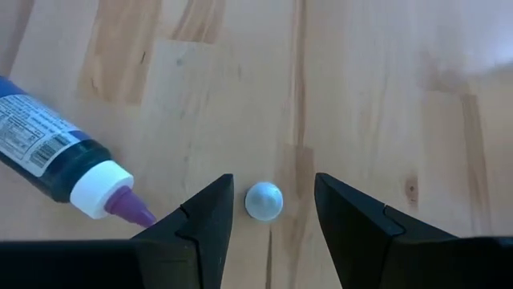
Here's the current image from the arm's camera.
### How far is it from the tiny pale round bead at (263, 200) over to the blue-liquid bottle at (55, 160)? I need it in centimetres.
10.4 cm

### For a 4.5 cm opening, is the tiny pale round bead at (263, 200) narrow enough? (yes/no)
yes

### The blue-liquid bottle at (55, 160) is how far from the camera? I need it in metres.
0.122 m

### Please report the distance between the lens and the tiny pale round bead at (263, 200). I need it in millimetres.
146 mm

